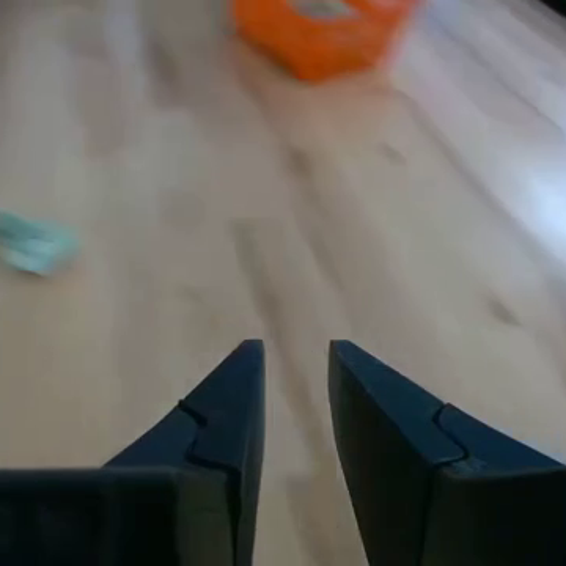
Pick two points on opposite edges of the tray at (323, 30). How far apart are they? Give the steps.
True size ≈ 13.1 cm
Opposite edges: (246, 42), (395, 42)
Size in the image = 395 − 246 = 149 px
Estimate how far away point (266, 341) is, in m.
0.258
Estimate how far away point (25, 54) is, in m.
0.432
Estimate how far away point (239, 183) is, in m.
0.334
